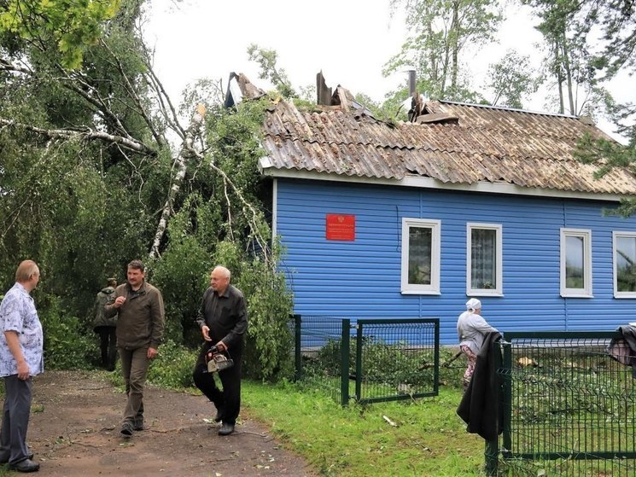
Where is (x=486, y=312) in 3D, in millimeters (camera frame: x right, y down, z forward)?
(3462, 1529, 13068)

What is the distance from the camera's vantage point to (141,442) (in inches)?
254

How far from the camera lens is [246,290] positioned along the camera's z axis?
9.70 metres

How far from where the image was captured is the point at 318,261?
1180 cm

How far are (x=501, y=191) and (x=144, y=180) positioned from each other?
7.25m

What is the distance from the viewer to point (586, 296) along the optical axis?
1392 centimetres

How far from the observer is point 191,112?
582 inches

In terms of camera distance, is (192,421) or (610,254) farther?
(610,254)

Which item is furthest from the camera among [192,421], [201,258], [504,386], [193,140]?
[193,140]

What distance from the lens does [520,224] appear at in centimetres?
1350

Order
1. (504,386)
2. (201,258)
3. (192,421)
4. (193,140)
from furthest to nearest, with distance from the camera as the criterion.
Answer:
(193,140) > (201,258) > (192,421) > (504,386)

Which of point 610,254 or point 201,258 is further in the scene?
point 610,254

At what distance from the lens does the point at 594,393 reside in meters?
4.82

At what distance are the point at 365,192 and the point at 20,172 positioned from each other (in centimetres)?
600

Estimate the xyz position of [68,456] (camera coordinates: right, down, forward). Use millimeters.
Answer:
(-2311, 2026, 5888)

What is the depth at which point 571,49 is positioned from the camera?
491 inches

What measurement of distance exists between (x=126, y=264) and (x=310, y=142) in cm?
418

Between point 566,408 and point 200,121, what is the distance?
10169mm

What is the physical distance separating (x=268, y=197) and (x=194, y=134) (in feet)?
7.98

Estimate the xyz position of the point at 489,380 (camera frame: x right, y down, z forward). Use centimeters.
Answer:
(139, 115, 514)

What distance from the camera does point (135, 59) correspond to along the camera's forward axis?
1375cm

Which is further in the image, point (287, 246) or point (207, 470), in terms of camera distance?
point (287, 246)

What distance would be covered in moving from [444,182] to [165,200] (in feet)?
18.0
